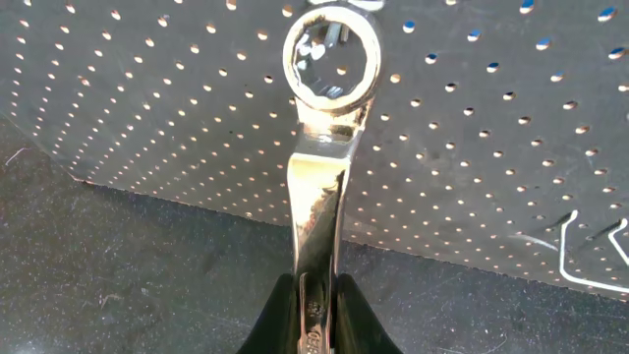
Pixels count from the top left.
The spot at (414,287) is it farther from camera than the spot at (188,35)? (Y/N)
=> Y.
Which is closer to where the photo was taken from, the spot at (383,282) or the spot at (541,161)?
=> spot at (541,161)
Distance of the pegboard near (472,147) from the lens, in centimeters? Number only.
=> 17.5
